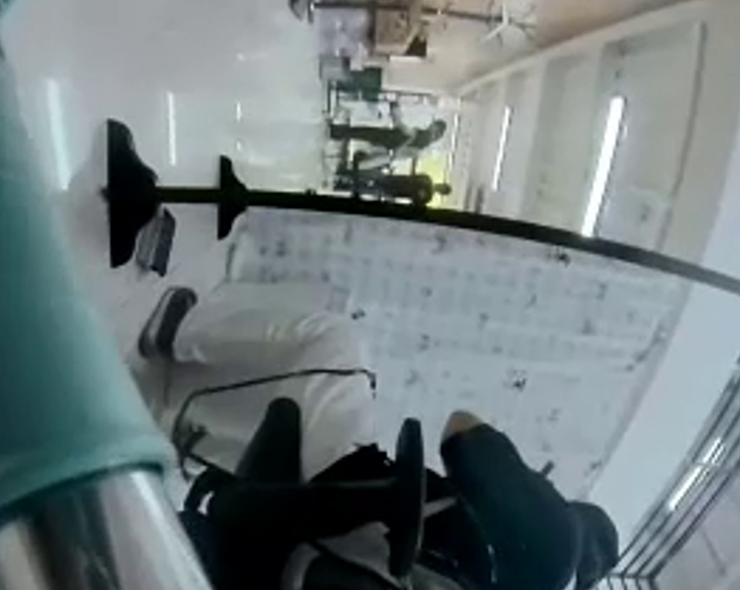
How far is the spot at pixel (611, 481) from me, looking through this camera (m)? Answer in JSON.
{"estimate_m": 2.80}
Check if the spot at pixel (458, 303) is closer to camera than the spot at pixel (436, 554). Answer in JSON.
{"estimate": false}
Ranking the spot at pixel (478, 393) and the spot at pixel (162, 114) by distance from the camera, which comes out farther? Answer in JSON.
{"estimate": "spot at pixel (478, 393)"}
What depth does the camera see the spot at pixel (622, 286) at (m)? Answer in JSON.
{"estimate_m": 1.60}
What's the depth to the spot at pixel (634, 512) (m)? Answer in JSON.
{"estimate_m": 2.93}
Estimate, in the real 3D scene, the distance from the spot at pixel (611, 481) to the spot at pixel (634, 512). I need it in m. Answer in JSON.
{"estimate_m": 0.49}
